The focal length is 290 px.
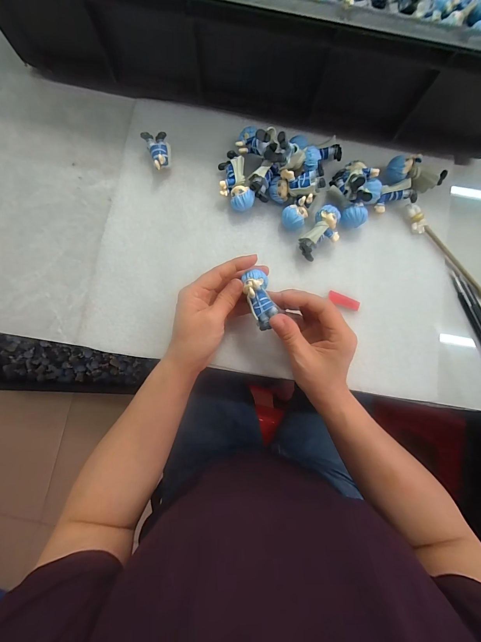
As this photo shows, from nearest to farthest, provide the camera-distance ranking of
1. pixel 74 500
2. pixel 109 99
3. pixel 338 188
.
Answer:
pixel 74 500 → pixel 338 188 → pixel 109 99

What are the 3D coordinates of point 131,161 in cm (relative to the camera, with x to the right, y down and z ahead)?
(-13.2, -19.4, 35.1)

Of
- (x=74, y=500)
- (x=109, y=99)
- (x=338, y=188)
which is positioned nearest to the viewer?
(x=74, y=500)

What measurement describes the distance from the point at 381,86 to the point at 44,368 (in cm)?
115.6

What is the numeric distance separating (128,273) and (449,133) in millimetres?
405

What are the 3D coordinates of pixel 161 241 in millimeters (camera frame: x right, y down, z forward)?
(-93, -94, 341)

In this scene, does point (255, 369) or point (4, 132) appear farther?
point (4, 132)

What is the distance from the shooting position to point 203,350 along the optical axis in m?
0.27

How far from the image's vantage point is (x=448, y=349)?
334 mm

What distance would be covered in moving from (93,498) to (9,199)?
0.35 m

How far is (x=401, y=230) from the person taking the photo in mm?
350

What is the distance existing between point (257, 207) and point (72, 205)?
0.724ft

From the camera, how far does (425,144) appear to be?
1.151 ft

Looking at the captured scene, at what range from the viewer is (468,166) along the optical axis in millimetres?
367

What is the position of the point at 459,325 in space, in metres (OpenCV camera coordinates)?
(0.257, 0.005, 0.341)

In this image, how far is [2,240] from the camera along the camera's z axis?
34.0cm

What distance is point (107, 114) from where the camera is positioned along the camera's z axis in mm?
364

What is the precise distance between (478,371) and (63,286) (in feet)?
1.60

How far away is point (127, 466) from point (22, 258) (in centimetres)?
26.4

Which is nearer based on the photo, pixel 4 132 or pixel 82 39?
pixel 82 39

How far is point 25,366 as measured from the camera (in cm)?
99.4

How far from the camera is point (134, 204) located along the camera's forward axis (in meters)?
0.35

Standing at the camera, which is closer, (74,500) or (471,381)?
(74,500)
